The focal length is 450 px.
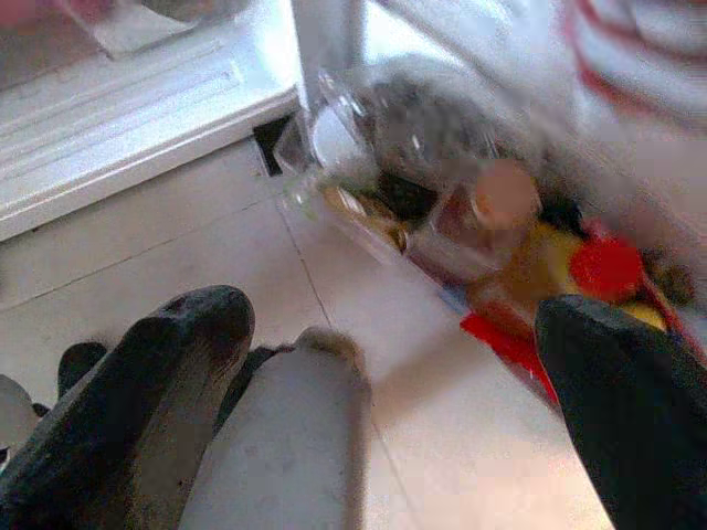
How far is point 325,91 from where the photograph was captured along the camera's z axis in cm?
39.0

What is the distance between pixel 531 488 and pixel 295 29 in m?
0.569

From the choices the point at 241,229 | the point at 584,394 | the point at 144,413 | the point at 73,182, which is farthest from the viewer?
the point at 241,229

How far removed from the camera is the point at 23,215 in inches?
20.27

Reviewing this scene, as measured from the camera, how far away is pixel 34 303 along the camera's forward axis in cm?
59.4

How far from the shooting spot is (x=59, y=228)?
605mm

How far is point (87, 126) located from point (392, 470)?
54.9cm

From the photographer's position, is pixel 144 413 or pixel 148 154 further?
pixel 148 154

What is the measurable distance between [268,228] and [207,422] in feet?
1.779

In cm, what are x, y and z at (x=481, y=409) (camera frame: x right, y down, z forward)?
(16.2, 19.1, 56.9)

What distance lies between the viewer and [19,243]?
0.604m

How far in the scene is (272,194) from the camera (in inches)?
24.33

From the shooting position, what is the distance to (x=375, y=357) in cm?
58.6

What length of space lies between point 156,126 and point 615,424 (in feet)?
1.840

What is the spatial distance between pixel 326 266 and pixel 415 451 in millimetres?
263

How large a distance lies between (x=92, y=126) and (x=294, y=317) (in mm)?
331

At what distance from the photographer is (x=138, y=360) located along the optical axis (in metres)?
0.065

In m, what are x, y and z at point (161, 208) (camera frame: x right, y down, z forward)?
(-0.262, -0.069, 0.610)

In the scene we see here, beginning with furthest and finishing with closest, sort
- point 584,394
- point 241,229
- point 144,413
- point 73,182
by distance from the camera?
1. point 241,229
2. point 73,182
3. point 584,394
4. point 144,413

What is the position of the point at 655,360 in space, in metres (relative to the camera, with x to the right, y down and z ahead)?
(0.046, 0.015, 0.068)

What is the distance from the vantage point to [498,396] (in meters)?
0.572

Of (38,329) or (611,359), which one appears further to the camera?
(38,329)
